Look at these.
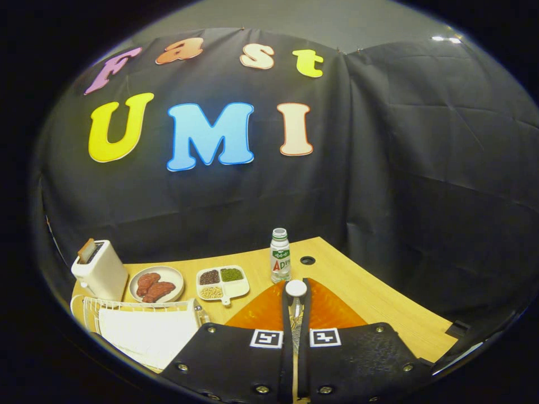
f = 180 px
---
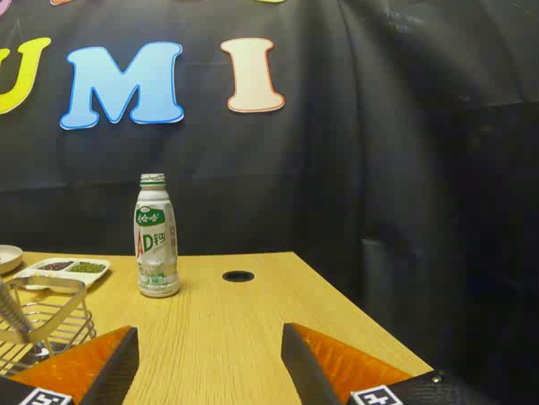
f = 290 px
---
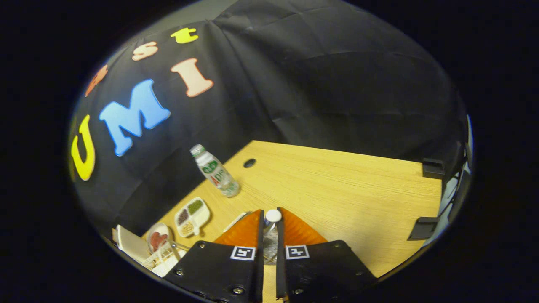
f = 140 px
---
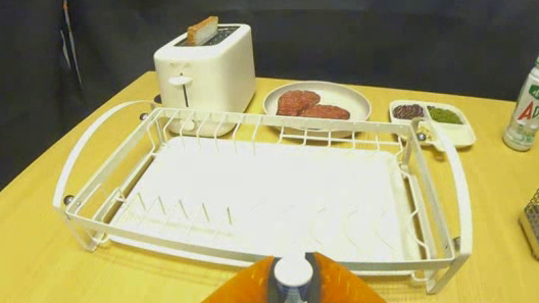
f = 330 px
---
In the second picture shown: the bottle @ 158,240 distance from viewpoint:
36.4 centimeters.
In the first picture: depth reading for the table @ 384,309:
31.4 centimeters.
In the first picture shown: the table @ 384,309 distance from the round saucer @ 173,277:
61.7 centimeters.
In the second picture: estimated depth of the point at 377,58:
70.7 centimeters.
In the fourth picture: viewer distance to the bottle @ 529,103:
42.3 centimeters.
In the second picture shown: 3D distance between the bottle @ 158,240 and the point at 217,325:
16.0 centimeters.
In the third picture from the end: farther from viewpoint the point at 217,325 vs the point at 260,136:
The point at 260,136.
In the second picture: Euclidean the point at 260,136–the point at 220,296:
56.6 centimeters.
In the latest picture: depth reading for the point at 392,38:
74.8 centimeters.
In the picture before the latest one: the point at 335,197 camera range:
25.8 centimeters.
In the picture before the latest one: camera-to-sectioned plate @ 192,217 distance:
33.2 centimeters.
